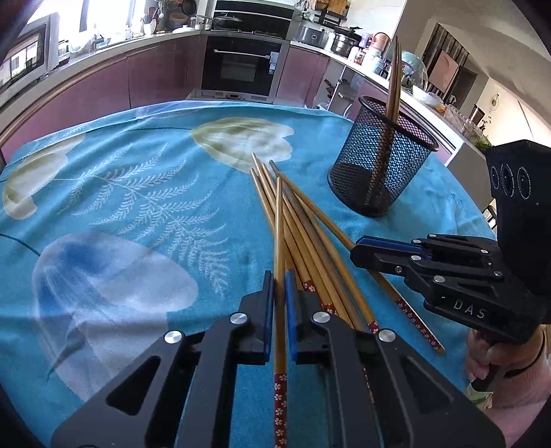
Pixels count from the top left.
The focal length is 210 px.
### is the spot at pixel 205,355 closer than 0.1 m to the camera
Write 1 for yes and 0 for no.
1

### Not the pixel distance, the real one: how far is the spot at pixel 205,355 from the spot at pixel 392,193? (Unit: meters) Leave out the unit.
0.202

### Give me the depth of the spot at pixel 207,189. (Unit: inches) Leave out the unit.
7.0

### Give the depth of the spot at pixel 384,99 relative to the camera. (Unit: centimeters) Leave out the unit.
84.6

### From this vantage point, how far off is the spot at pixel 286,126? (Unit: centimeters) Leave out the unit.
28.0

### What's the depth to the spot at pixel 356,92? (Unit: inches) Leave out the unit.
47.7

